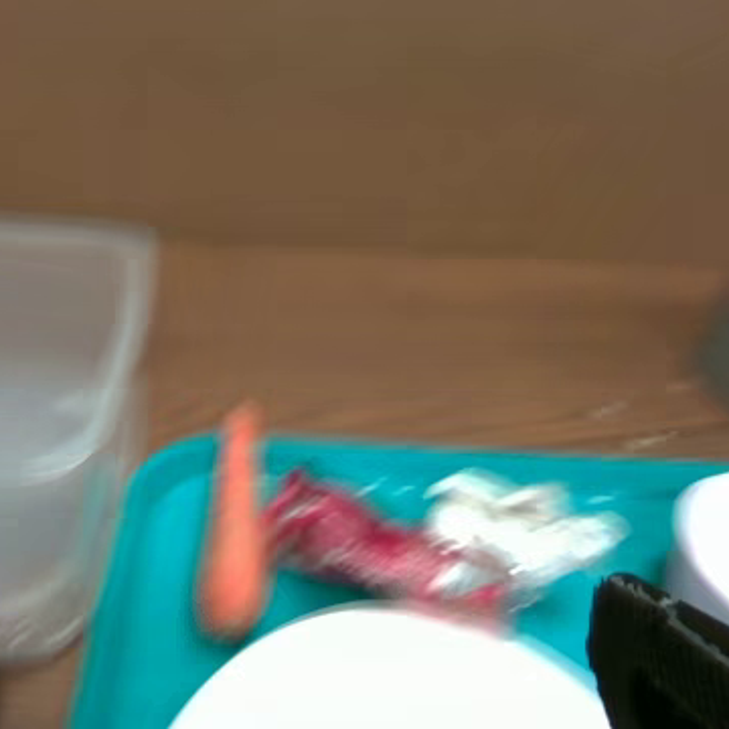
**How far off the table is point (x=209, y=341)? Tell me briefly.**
Its height is 0 mm.

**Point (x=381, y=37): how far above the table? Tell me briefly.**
It's 182 mm up.

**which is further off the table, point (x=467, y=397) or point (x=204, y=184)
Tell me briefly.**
It's point (x=204, y=184).

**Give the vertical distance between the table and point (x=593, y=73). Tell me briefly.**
It's 171 mm up.

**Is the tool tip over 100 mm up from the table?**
yes

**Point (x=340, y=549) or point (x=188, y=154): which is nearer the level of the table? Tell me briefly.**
Point (x=340, y=549) is lower.

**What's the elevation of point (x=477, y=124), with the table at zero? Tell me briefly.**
Its height is 120 mm.

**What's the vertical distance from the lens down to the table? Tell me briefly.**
It's 254 mm up.

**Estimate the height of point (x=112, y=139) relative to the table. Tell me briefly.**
Its height is 84 mm.

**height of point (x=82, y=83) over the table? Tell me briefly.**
It's 128 mm up.

